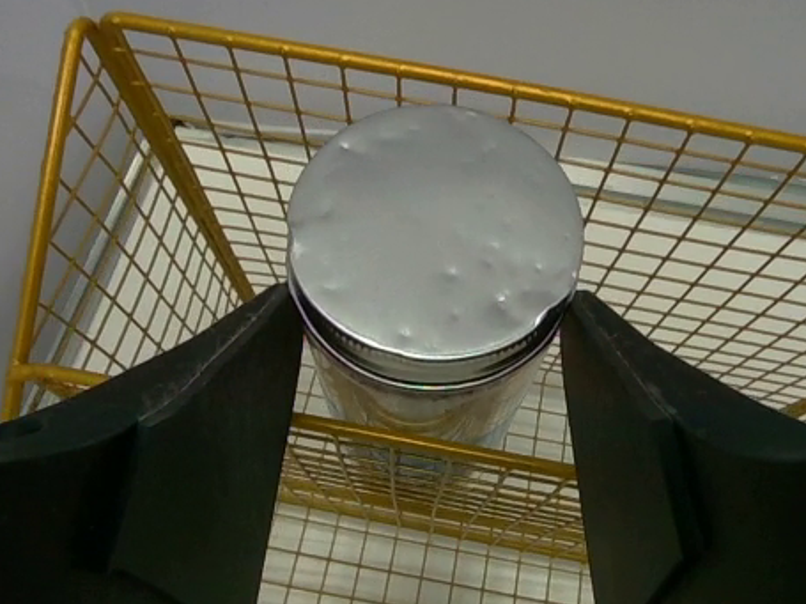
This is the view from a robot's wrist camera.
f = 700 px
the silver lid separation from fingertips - 2.6 cm
